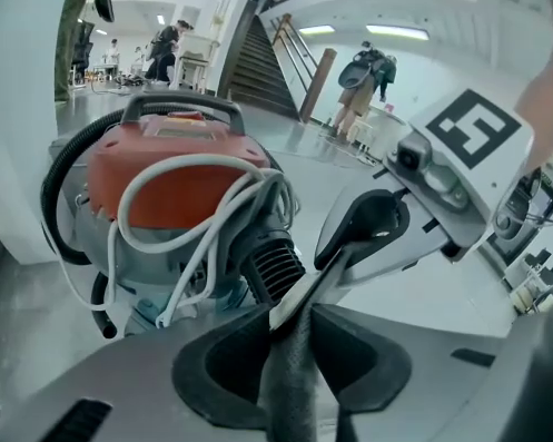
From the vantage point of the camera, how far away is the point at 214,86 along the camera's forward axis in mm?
1635

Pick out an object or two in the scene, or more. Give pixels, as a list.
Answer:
- staircase (258, 64)

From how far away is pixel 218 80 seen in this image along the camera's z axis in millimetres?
1596

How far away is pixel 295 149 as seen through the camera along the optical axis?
0.87 m

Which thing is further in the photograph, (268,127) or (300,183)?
(268,127)

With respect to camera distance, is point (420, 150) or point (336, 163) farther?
point (336, 163)

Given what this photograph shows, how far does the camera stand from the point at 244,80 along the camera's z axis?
2.08 m

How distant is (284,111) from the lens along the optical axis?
7.875ft

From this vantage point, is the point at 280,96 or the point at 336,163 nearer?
the point at 336,163

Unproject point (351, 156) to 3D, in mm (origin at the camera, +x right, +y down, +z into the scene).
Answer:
(680, -599, 1407)

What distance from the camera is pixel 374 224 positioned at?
0.16m

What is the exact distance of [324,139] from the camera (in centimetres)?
159.7

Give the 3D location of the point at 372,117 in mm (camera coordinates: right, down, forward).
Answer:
(1619, -1794, 2367)

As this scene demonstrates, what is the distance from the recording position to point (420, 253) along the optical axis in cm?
9.5

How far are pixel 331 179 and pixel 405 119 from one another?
9.277 ft

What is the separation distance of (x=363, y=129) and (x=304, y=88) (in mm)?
1217

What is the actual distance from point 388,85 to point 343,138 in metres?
1.68

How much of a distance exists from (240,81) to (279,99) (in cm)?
69.2
